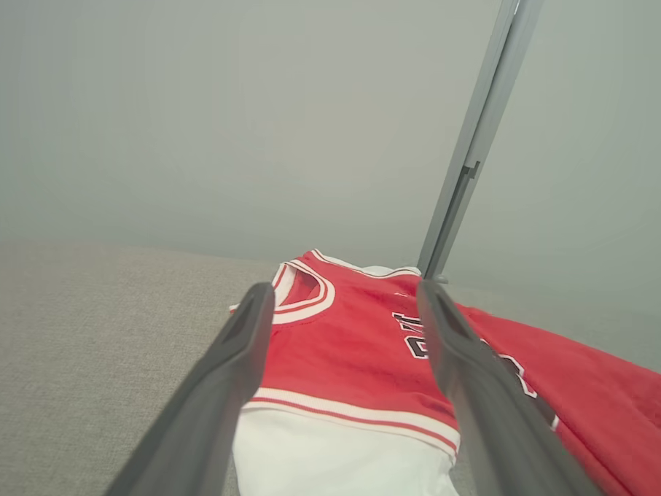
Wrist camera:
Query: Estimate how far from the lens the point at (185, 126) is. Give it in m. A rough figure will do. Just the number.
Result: 0.62
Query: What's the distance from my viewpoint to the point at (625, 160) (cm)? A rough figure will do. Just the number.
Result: 71
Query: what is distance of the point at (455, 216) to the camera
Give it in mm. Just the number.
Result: 750
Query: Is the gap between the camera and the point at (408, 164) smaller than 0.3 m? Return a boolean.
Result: false
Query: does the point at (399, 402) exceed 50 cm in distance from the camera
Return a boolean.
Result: false
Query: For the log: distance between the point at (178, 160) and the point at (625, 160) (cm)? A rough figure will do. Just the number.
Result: 88
